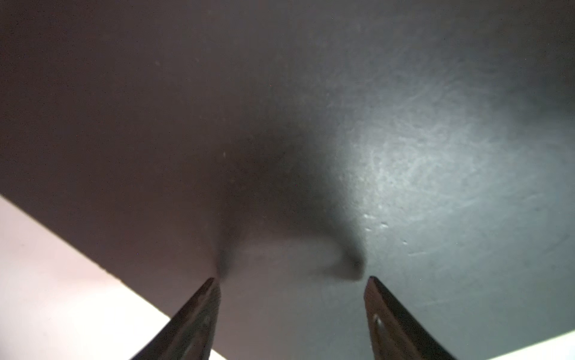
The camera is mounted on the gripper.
- how far away is the spot at pixel (x=176, y=233) from the spot at pixel (x=274, y=271)
In centimeters, please. A rough figure will do.
- Roughly 5 centimeters.
- How far is the spot at pixel (x=176, y=233) from me, looking through this camera (centimeters)? A rough figure will do.
- It's roughly 9 centimeters from the lens.
- Say the depth of the spot at pixel (x=254, y=226). In centimeters, please. A rough figure will do.
- Roughly 9 centimeters.
- Can you tell how far the spot at pixel (x=393, y=41) is from the camera (centimeters)? A rough figure will do.
- Maybe 6 centimeters.
- What distance is there between the spot at pixel (x=297, y=306) and the spot at pixel (x=282, y=142) (centimeters)? A rough figure will do.
- It comes to 9 centimeters.
